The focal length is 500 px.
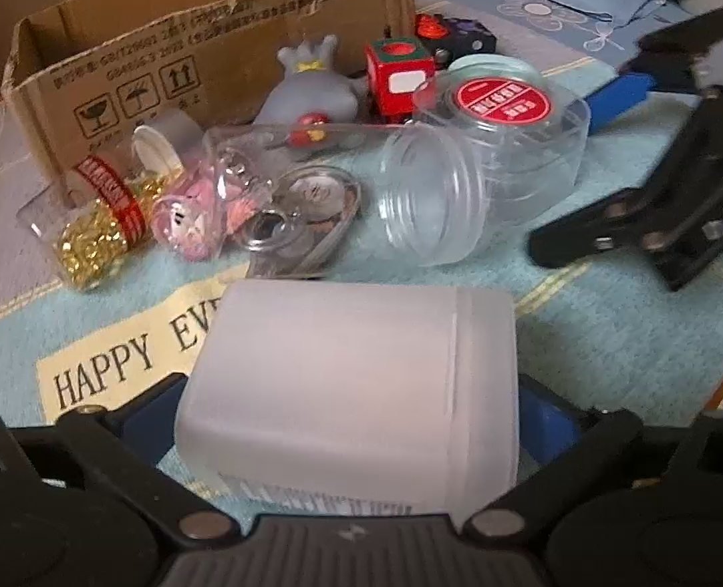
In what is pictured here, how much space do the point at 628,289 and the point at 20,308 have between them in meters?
0.27

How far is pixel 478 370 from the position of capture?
117 mm

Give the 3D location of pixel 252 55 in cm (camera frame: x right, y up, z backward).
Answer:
(-6.0, 13.2, -25.0)

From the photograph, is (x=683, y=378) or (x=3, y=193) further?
(x=3, y=193)

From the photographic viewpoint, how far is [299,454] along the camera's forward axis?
110mm

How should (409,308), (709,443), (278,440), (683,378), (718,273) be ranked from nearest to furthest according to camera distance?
(709,443) < (278,440) < (409,308) < (683,378) < (718,273)

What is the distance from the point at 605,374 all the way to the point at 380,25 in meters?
0.25

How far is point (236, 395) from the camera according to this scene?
0.387 ft

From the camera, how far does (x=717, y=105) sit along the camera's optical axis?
0.14 metres

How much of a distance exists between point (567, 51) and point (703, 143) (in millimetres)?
242

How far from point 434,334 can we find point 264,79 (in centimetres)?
20.7

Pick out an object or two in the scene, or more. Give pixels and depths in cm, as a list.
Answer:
- red cube (397, 77): 22.5 cm
- open cardboard box (198, 46): 22.8 cm
- grey toy (307, 93): 22.1 cm
- frosted white plastic jar (350, 380): 11.8 cm

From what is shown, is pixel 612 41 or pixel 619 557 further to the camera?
pixel 612 41

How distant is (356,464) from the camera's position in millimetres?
107

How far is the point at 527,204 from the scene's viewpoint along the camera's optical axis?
0.683 ft

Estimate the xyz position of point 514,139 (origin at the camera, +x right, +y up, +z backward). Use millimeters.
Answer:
(64, 63, -193)

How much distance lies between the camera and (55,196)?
0.595 feet

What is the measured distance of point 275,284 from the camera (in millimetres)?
144
